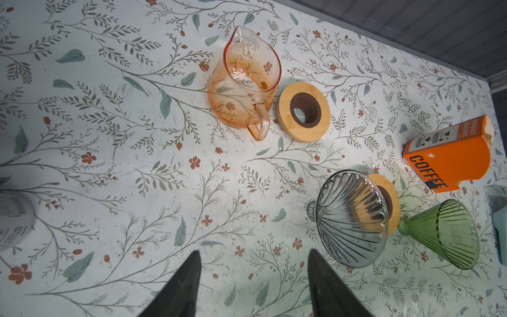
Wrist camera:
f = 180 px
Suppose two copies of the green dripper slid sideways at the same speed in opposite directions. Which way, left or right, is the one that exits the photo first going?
right

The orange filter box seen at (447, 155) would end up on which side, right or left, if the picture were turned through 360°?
right

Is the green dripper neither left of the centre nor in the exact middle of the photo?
yes

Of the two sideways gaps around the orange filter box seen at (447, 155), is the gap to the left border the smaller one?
no

